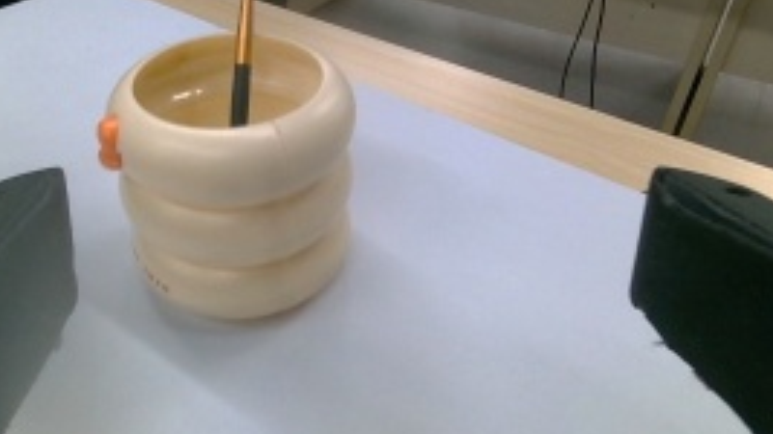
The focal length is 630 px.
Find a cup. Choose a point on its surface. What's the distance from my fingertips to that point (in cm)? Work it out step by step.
Where the fingertips would meet: at (346, 199), depth ≈ 11.2 cm
Cup: at (233, 189), depth ≈ 22.5 cm
Forward = object depth − fingertip depth = 22.5 − 11.2 = 11.3 cm
Right of the fingertips ≈ -3.2 cm
Down from the fingertips ≈ 0.5 cm
Total distance = √(forward² + right² + down²) = √(11.3² + (-3.2)² + 0.5²) = 11.8 cm
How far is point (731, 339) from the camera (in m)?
0.074
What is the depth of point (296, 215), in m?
0.246
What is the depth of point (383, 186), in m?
0.349
